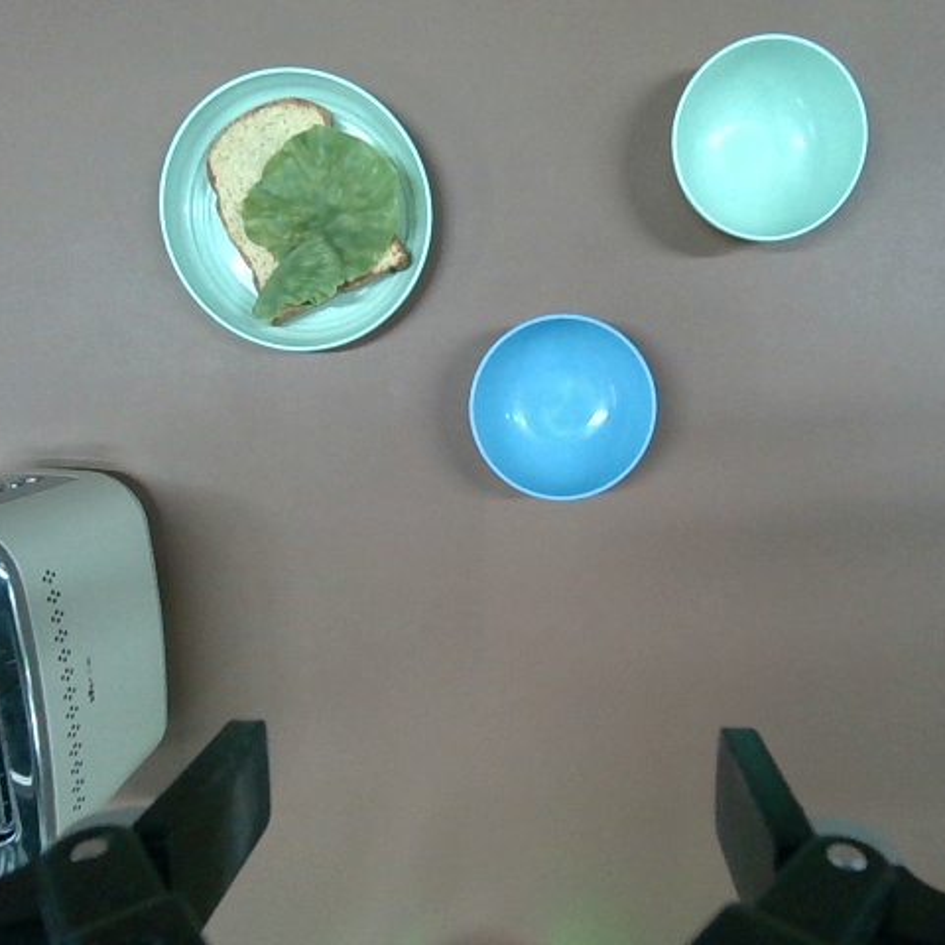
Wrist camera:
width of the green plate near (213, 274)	0.198 m
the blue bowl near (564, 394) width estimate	0.138 m
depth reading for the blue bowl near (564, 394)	0.589 m
